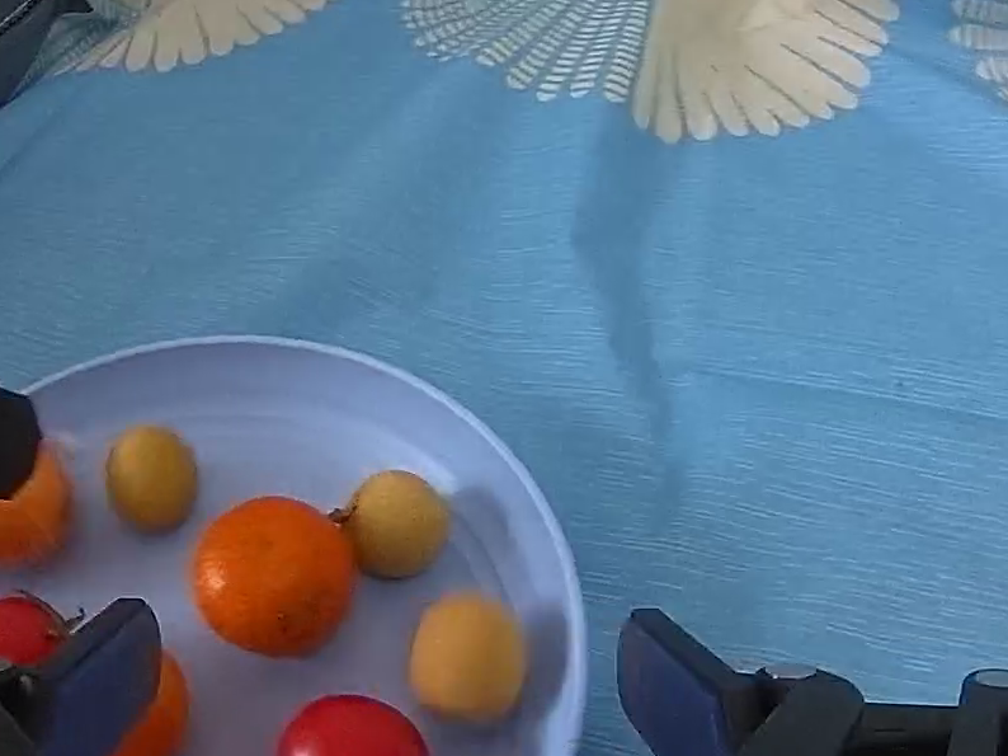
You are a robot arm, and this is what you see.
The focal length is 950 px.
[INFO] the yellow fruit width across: 1.0 in
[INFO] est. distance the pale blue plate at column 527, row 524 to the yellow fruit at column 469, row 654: 1.4 in
